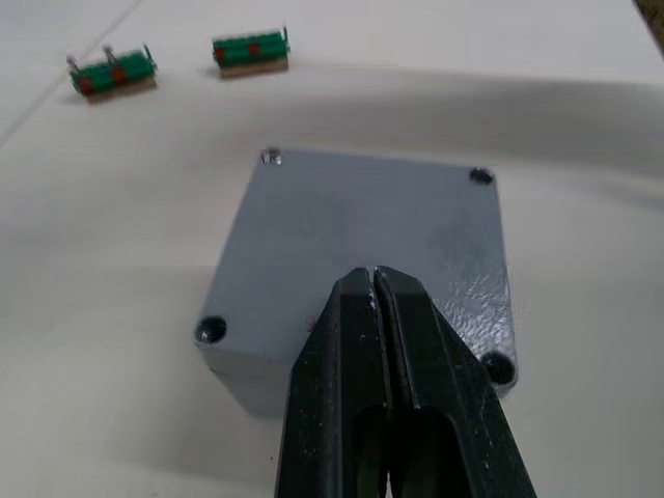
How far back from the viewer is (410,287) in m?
0.091

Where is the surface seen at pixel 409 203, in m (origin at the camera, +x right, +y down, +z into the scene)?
(0.022, -0.013, 0.120)

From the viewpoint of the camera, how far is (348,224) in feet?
0.380

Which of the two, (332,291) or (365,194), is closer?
(332,291)

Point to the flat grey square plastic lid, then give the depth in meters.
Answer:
(363, 233), 0.114 meters

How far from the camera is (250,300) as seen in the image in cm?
10.3

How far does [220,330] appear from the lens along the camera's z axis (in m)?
0.102

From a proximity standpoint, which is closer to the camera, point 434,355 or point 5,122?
point 434,355

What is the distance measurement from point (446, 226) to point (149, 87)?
229 mm

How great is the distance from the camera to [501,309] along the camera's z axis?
0.328ft

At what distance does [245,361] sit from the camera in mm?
99

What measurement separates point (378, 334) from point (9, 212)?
21.4cm

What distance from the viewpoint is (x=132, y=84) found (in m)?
0.258

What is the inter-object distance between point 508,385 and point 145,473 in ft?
0.370

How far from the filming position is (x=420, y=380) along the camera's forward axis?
0.202 feet

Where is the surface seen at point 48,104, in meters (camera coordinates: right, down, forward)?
(-0.178, -0.091, 0.253)

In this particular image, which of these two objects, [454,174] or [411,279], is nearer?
[411,279]

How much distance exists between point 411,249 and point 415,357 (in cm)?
4.9
